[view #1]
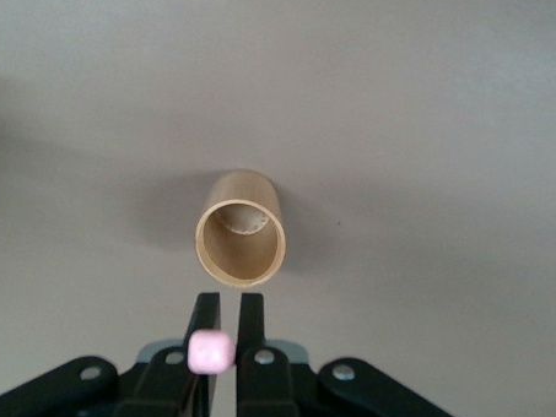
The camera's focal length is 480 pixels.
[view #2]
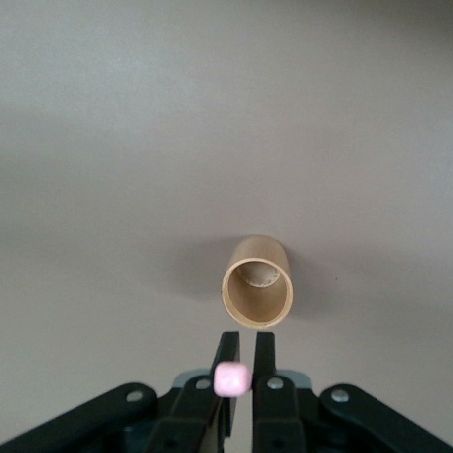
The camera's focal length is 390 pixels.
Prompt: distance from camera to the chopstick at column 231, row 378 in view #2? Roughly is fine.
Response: It's 12 cm away.

